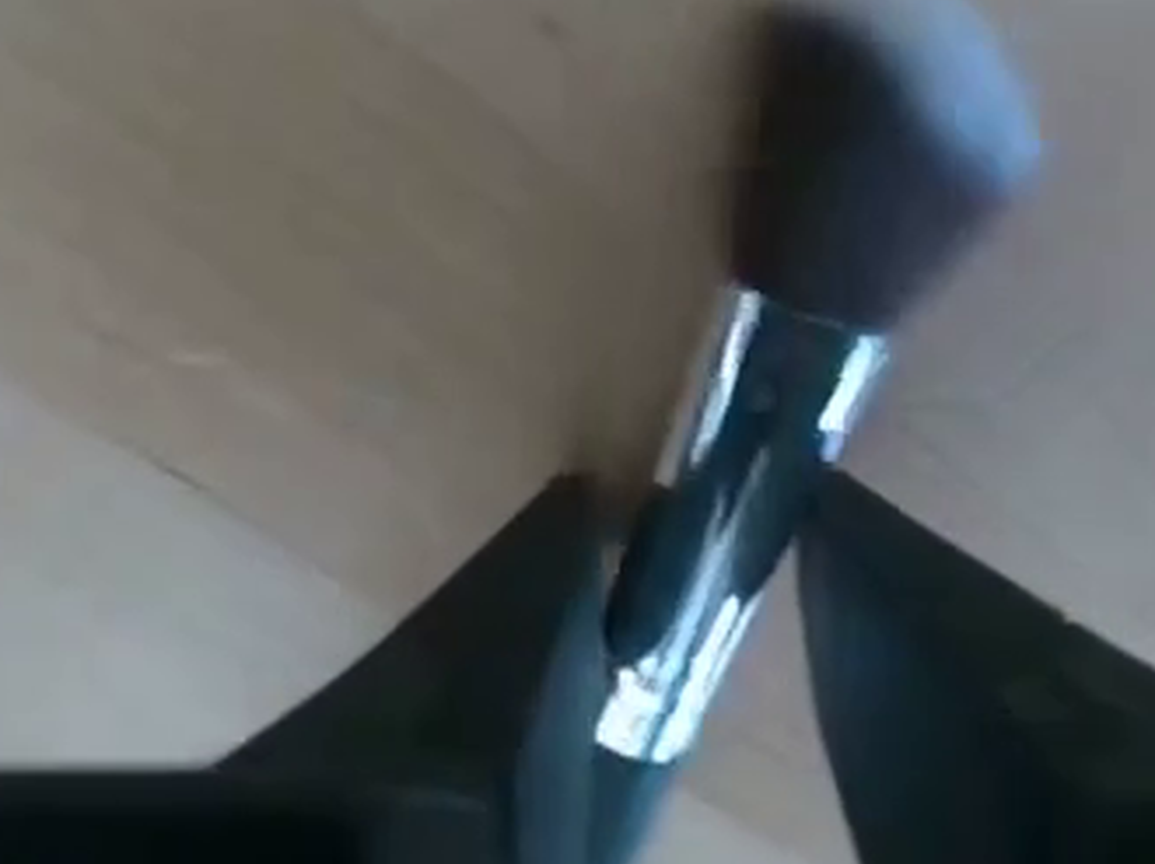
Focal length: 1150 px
width of the silver ferrule located at (778, 390): 1.2 cm
the silver ferrule located at (778, 390) observed depth: 10.1 cm
max dimension of the silver ferrule located at (778, 390): 4.4 cm
